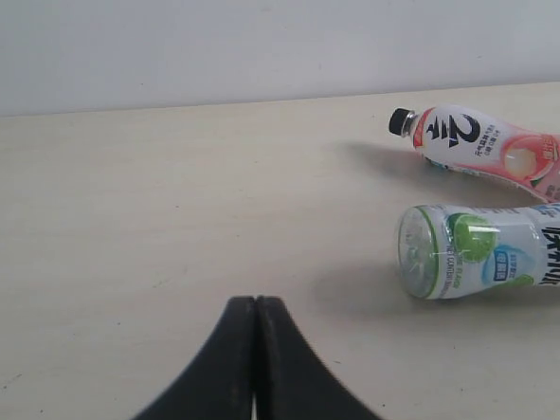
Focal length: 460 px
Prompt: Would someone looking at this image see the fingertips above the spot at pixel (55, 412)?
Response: Yes.

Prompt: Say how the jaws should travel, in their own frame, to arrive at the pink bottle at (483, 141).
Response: 0.224 m right / 0.032 m down / 0.358 m forward.

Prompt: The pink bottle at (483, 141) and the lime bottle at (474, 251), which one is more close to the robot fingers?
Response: The lime bottle.

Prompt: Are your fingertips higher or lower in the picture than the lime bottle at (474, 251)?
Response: Lower.

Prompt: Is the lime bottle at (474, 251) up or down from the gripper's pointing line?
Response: Down.

